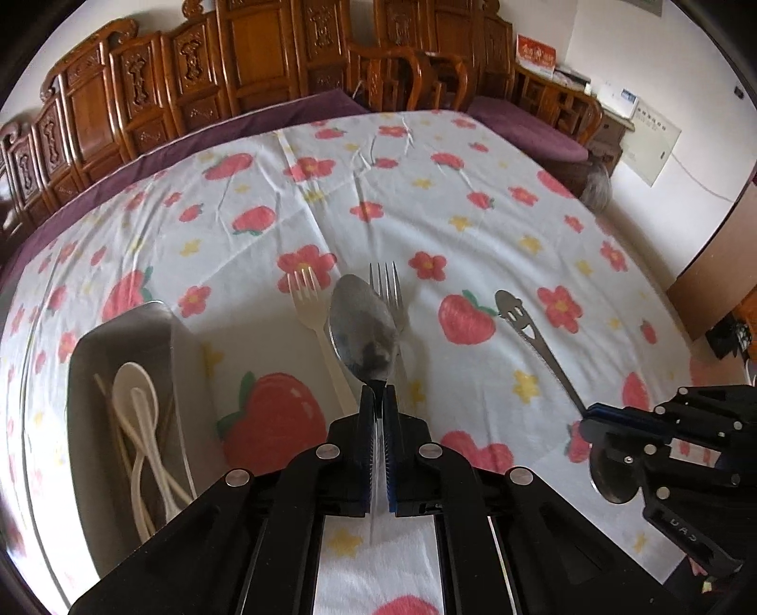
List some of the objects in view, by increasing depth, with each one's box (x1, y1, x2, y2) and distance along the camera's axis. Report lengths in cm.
- metal fork: [287, 267, 357, 416]; 22.8 cm
- metal fork: [369, 262, 412, 414]; 24.2 cm
- purple seat cushion: [467, 96, 589, 162]; 68.9 cm

